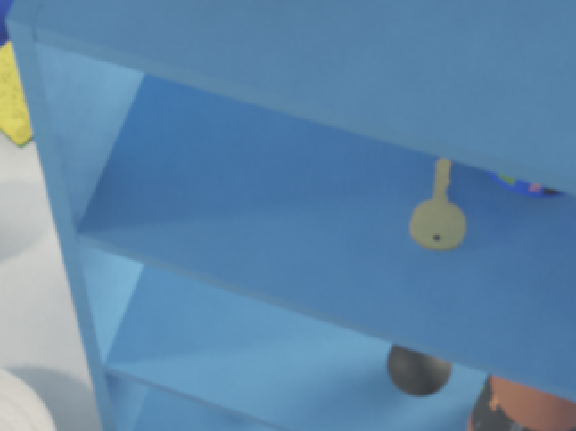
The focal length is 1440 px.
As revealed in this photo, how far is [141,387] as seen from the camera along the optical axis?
3.567 feet

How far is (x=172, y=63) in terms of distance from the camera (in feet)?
1.87

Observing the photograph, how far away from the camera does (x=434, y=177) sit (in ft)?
2.53

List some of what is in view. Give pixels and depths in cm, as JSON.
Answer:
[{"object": "ball", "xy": [418, 371], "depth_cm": 89.0}]

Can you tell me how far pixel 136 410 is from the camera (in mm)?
1094

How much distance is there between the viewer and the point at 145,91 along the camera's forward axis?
78.9 cm
